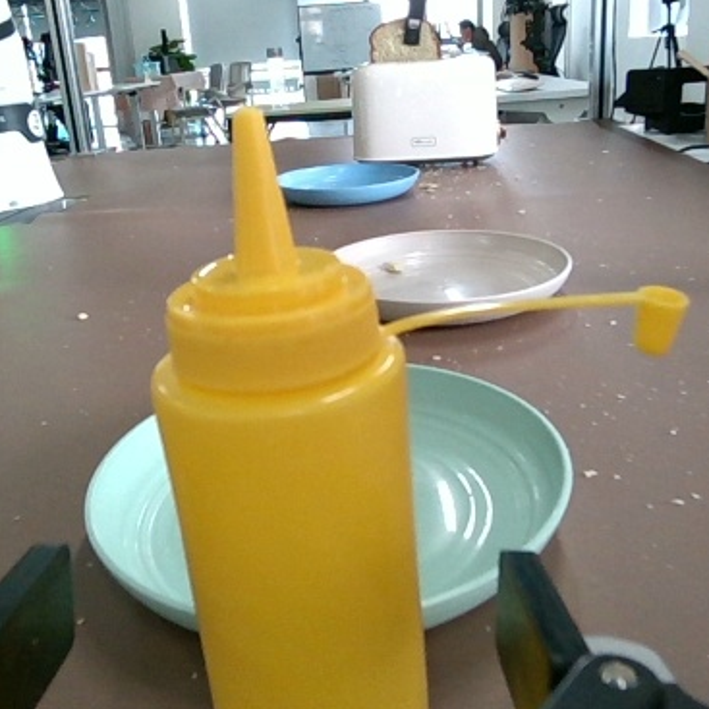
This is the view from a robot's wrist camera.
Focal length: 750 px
To bring the jaws onto the bottle near column 290, row 505 vertically in the wrist view, the gripper should travel 29 mm up.
The arm's lateral step to align the jaws with the green plate near column 491, row 495 is 75 mm to the right.
The camera is separated from the green plate near column 491, row 495 by 313 mm.
The camera depth at the bottle near column 290, row 505 is 125 mm.
